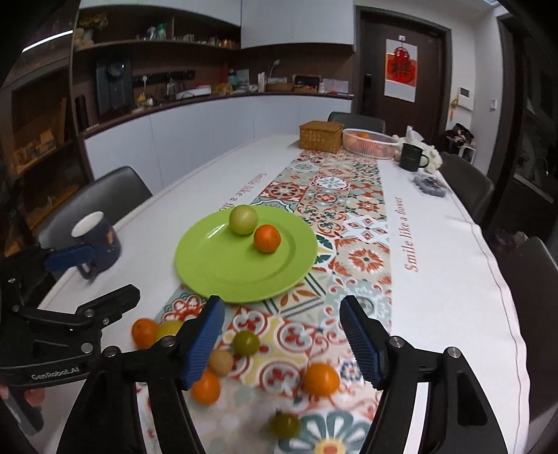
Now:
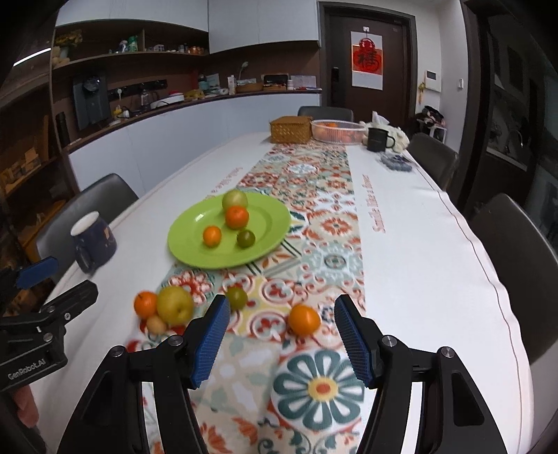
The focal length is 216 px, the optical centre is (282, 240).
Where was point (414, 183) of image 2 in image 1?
[448, 212]
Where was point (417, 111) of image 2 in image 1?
[447, 127]
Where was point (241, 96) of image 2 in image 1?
[270, 95]
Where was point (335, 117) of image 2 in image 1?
[367, 127]
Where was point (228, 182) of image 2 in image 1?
[250, 190]
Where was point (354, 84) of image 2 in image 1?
[386, 93]
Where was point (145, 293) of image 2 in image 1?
[145, 320]
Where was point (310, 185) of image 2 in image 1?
[340, 204]
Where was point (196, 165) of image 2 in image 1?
[217, 165]
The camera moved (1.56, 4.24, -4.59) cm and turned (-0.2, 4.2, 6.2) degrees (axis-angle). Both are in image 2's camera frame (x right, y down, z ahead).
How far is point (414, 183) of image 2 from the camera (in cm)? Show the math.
Match in image 1: (448, 212)
Lens distortion: too large to triangulate
Depth by eye ≈ 53.8 cm
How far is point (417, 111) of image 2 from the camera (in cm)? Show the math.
Match in image 1: (447, 127)
Lens distortion: too large to triangulate
Depth by eye ≈ 157.7 cm
